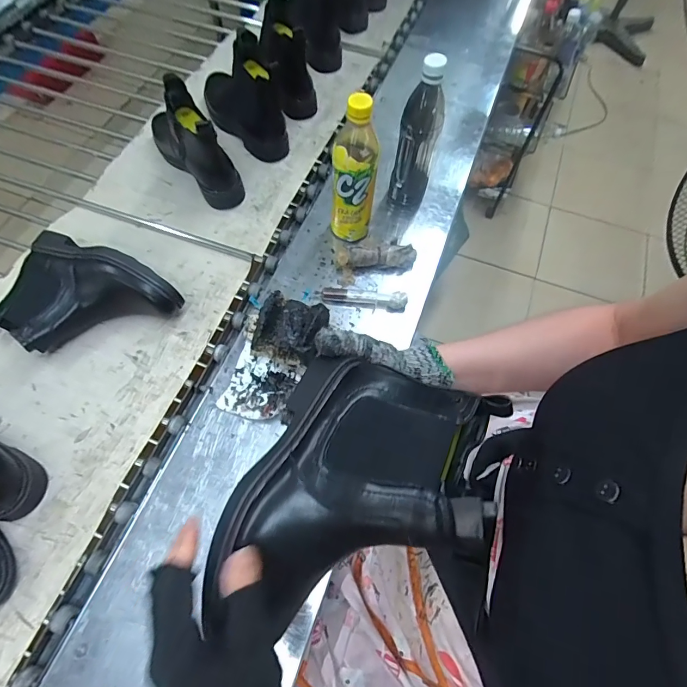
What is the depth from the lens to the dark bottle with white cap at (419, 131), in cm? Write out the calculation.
Edge pixels: (440, 52), (398, 207)
Actual size parallel to the image plane: about 23.7 cm
Size in the image = sqrt((440 - 398)^2 + (207 - 52)^2) = 161 px
Focal length: about 410 px
Depth = focal length * actual size / size in the image = 410 * 23.7 / 161 = 60.4 cm
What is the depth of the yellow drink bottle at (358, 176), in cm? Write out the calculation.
Edge pixels: (356, 91), (354, 242)
Actual size parallel to the image plane: about 21.0 cm
Size in the image = sqrt((356 - 354)^2 + (242 - 91)^2) = 151 px
Depth = focal length * actual size / size in the image = 410 * 21.0 / 151 = 57.0 cm
